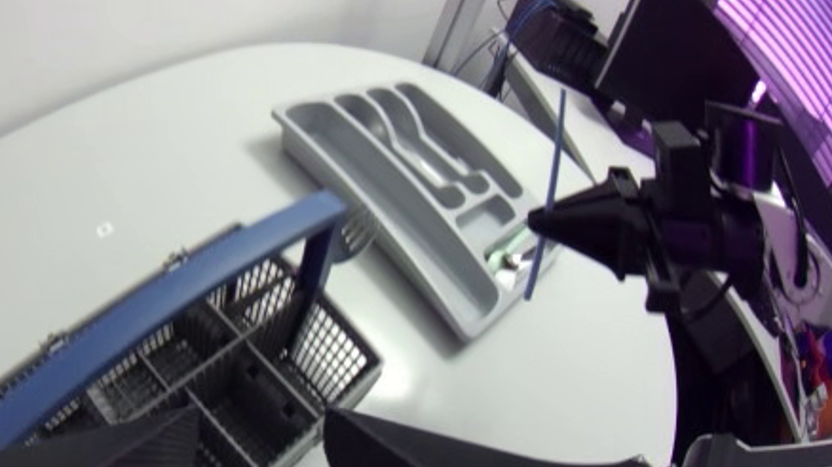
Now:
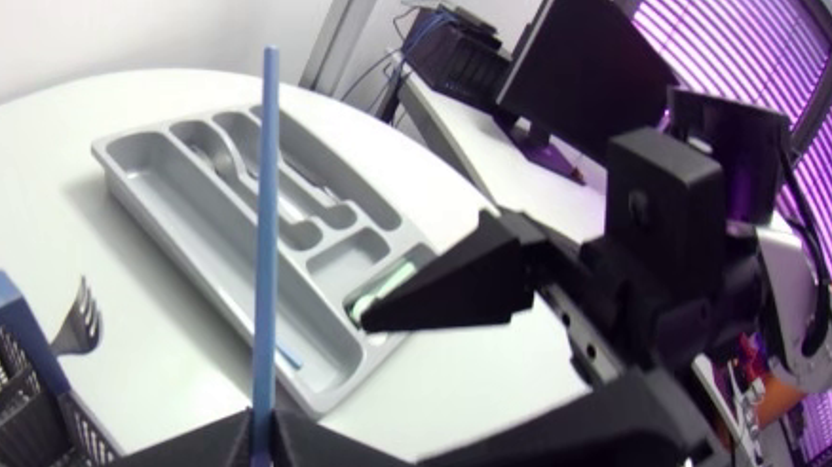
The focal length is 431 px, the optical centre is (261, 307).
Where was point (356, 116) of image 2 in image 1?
[475, 95]
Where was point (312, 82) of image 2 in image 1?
[434, 61]
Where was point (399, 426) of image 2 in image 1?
[527, 355]
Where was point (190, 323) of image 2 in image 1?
[366, 261]
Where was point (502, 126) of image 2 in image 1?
[600, 108]
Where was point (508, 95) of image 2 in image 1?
[605, 80]
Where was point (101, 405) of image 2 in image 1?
hidden
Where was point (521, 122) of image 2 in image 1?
[616, 105]
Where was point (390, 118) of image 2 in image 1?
[497, 93]
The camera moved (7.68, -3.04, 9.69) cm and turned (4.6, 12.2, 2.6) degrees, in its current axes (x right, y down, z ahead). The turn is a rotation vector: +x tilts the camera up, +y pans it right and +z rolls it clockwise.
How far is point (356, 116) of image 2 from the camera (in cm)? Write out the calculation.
Same point in image 1: (475, 95)
Lens distortion: too large to triangulate
Depth by eye ≈ 74.5 cm
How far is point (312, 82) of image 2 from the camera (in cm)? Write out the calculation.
Same point in image 1: (434, 61)
Lens distortion: too large to triangulate
Depth by eye ≈ 77.4 cm
